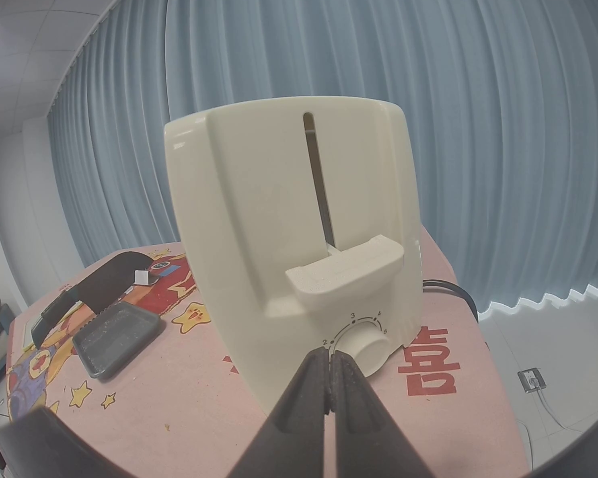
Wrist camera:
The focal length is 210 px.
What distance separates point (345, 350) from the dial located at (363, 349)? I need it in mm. 9
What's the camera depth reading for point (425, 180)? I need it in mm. 783
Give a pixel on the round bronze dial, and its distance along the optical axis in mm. No round bronze dial in view
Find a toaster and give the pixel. (300, 201)
